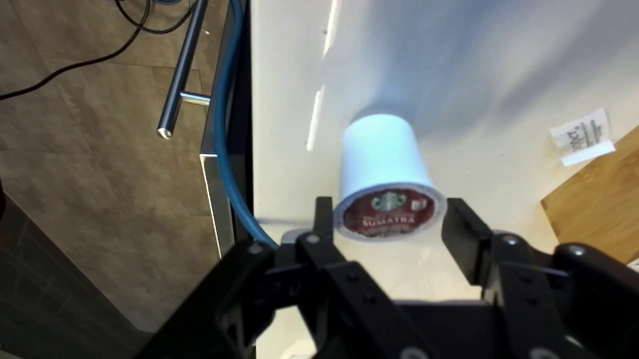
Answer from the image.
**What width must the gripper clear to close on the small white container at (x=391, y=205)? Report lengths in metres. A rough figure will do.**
I'd say 0.04 m.

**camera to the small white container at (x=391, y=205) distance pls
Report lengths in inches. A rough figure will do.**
6 in from the camera.

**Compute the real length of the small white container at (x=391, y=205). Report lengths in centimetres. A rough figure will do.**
I'd put the small white container at (x=391, y=205) at 6 cm.

